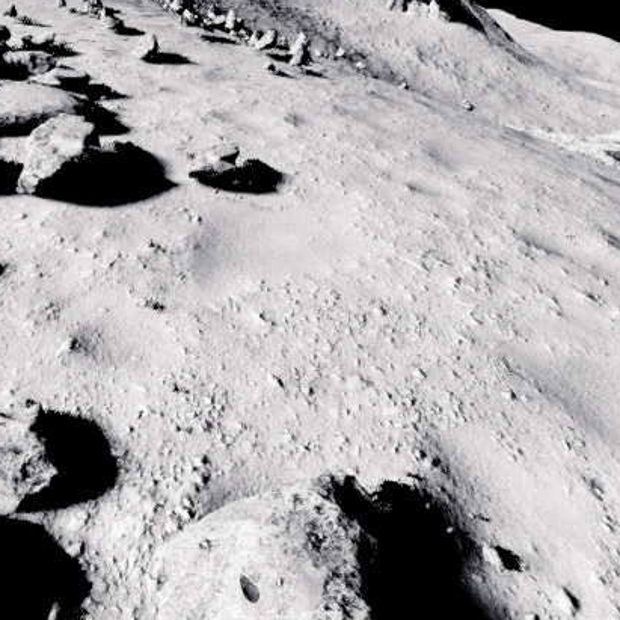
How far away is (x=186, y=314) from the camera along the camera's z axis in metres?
3.06

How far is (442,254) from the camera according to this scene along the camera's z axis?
4.44 meters

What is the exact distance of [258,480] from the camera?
7.19 feet

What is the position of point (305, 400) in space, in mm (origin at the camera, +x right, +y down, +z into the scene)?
(-37, 505, 2664)

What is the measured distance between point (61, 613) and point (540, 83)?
82.8 metres

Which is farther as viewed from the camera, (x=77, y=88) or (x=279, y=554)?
(x=77, y=88)

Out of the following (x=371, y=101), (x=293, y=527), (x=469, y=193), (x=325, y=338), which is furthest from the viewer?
(x=371, y=101)

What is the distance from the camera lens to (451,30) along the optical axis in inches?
2994

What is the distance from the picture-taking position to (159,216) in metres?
4.04

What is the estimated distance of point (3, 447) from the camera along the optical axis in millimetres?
1895

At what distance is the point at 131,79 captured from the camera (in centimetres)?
743

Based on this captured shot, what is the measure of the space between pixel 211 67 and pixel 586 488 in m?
8.75

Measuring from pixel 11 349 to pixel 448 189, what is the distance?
4.86m

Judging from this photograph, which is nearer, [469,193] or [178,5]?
[469,193]

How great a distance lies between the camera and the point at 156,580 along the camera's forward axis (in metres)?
1.78

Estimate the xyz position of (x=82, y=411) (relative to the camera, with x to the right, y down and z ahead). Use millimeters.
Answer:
(-1167, 518, 2314)

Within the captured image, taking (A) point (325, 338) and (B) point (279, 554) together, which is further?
(A) point (325, 338)

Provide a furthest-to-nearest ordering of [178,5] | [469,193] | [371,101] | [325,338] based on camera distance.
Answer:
[178,5], [371,101], [469,193], [325,338]

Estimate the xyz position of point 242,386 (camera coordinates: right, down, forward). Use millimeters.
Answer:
(-388, 433, 2646)

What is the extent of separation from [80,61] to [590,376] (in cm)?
854

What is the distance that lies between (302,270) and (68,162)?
7.14 ft

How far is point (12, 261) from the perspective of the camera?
3.17 m

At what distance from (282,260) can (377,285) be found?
2.50 ft
